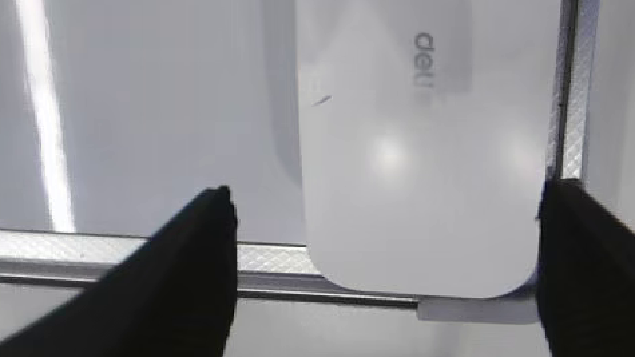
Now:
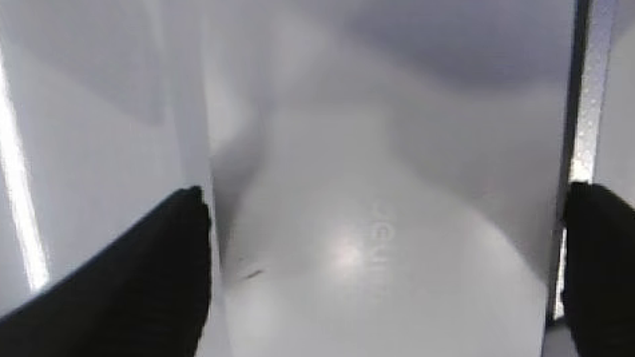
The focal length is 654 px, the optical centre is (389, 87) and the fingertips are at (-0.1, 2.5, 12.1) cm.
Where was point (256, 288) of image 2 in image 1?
[323, 112]
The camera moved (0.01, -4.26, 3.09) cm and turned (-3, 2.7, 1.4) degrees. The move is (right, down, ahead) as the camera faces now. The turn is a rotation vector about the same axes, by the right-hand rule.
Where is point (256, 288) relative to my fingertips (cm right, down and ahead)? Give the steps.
In image 1: (323, 112)
Lens distortion: small
Corrected for the turn = (323, 112) rotated by (3, -2.7, -1.4) degrees = (292, 80)
Parallax in y = 80 − 288 = -208 px
Pixels from centre = 80 − 87 = -7 px
Depth = (focal length × move down − pixels from centre × move ahead) / parallax = (654 × (-4.26) − (-7) × 3.09) / (-208) = (-2786.04 − (-21.63)) / (-208) = -2764.41 / (-208) = 13.3 cm
Right of the camera = (x − centre x) × depth / focal length = (256 − 389) × 13.3 / 654 = -2.7 cm
Down from the camera = (y − centre y) × depth / focal length = (288 − 87) × 13.3 / 654 = 4.1 cm
From the fingertips = (right, down, depth) − fingertips = (-2.7, 4.1, 13.3) − (-0.1, 2.5, 12.1) = (-2.6, 1.6, 1.2) cm
Between the fingers? no
